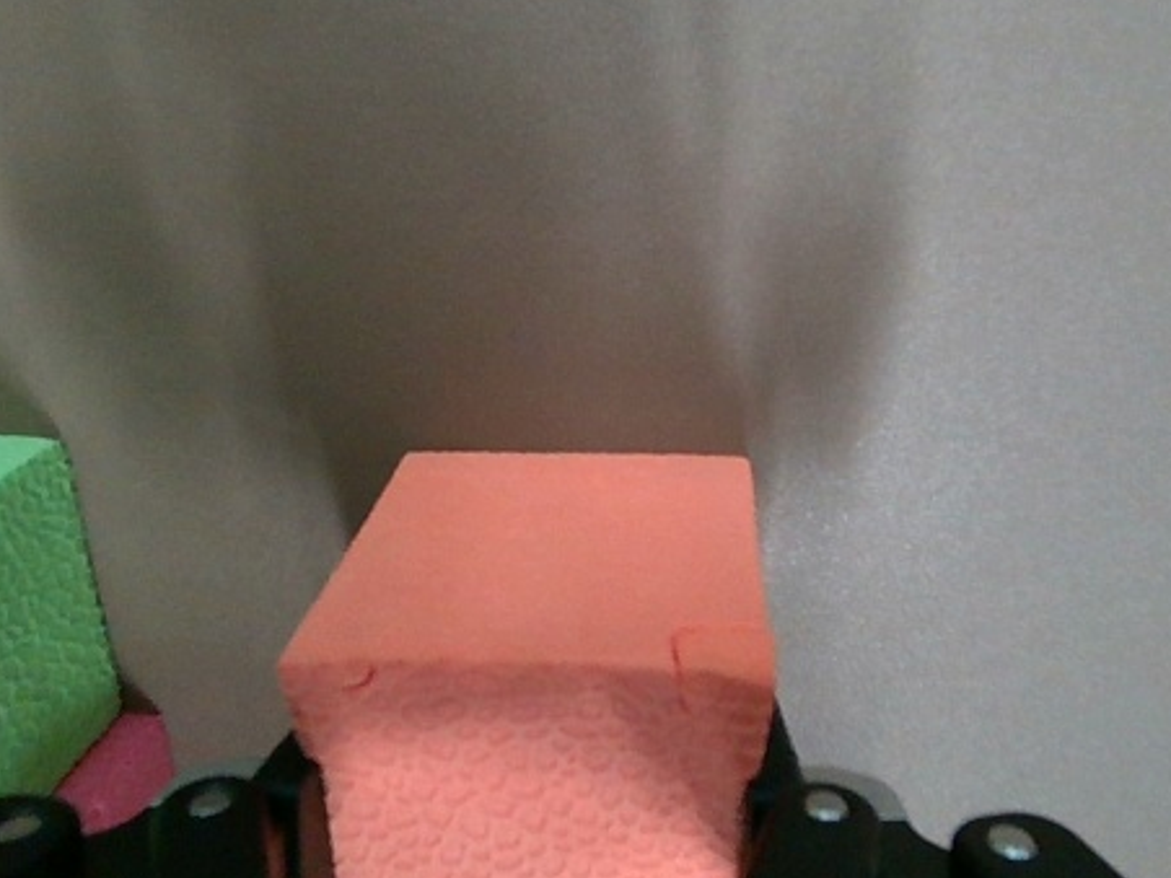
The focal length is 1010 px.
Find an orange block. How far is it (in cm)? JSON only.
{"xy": [532, 666], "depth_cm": 12.0}
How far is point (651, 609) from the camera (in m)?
0.130
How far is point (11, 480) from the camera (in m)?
0.167
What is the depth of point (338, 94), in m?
0.156
